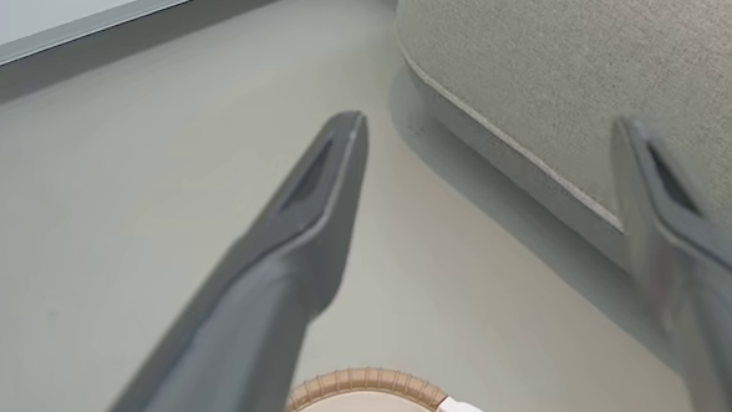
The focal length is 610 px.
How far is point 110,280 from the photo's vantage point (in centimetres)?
52.4

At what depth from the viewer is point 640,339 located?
510mm

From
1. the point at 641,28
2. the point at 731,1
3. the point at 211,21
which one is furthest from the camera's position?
the point at 211,21

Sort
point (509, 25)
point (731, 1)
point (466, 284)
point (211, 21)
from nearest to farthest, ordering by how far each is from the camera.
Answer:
1. point (731, 1)
2. point (509, 25)
3. point (466, 284)
4. point (211, 21)

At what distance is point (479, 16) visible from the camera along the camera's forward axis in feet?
1.421

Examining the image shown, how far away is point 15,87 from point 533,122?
50.8cm

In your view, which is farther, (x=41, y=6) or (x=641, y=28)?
(x=41, y=6)

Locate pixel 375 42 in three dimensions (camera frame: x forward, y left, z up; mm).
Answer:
(717, -11, 196)

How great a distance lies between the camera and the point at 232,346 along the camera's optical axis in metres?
0.072

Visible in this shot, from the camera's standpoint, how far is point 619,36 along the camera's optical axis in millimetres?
354

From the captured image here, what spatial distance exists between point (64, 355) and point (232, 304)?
0.467 m

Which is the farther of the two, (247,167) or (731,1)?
(247,167)

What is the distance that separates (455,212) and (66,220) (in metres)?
0.331

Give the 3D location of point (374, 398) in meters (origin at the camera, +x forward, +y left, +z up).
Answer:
(0.341, -0.006, -0.100)

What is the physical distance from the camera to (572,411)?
1.558ft

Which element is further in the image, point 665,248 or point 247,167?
point 247,167

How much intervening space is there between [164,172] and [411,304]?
0.839 ft

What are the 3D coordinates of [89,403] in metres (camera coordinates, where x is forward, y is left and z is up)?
(0.471, 0.185, -0.132)

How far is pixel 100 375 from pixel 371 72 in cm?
38.5

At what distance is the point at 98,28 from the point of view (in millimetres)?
608

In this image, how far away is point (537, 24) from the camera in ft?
1.299

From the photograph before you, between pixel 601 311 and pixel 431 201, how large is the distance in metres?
0.184

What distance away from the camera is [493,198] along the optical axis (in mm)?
588
